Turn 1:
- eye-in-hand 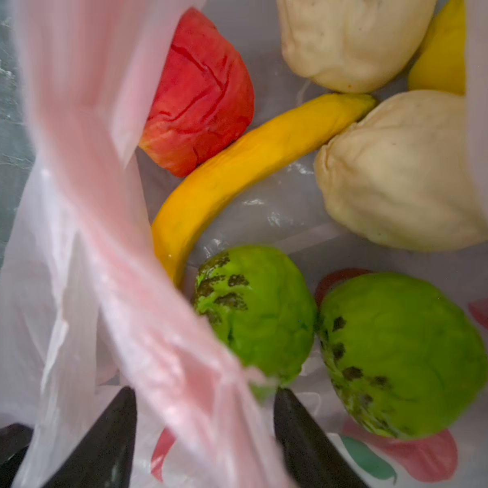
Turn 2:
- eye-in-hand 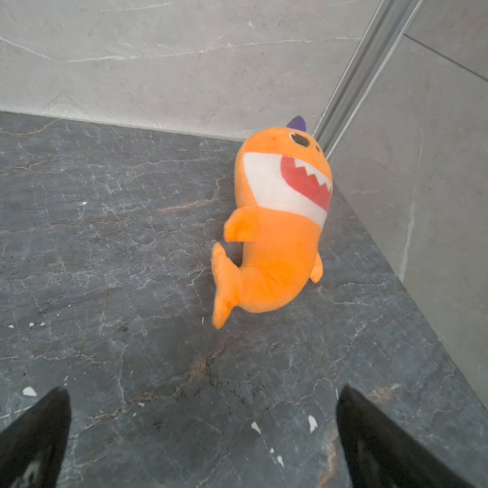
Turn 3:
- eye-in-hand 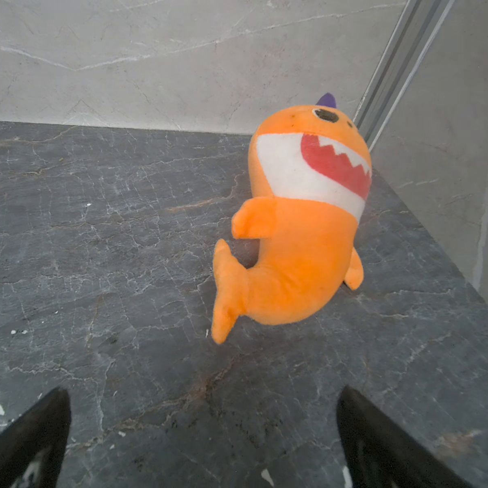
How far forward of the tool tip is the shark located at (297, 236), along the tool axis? 120 mm ahead.
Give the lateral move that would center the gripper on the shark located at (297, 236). My estimate is 69 mm to the right.
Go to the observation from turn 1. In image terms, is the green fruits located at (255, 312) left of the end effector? no
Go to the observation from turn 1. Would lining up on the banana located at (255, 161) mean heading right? yes
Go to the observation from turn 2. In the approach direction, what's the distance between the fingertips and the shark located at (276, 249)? Around 155 mm to go.
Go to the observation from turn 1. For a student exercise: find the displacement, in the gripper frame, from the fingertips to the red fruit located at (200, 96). Approximately 2 mm to the left, 87 mm up and 86 mm forward.
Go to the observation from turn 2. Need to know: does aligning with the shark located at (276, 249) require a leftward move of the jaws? no
